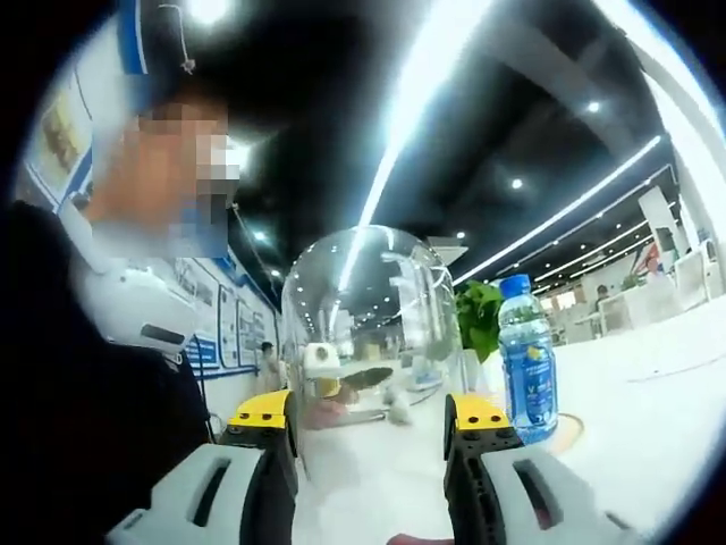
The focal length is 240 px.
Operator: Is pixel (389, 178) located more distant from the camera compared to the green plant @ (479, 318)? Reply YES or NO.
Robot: YES
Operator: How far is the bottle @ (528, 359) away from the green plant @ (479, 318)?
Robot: 1.2 ft
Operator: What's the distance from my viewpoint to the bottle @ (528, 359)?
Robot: 0.7 ft
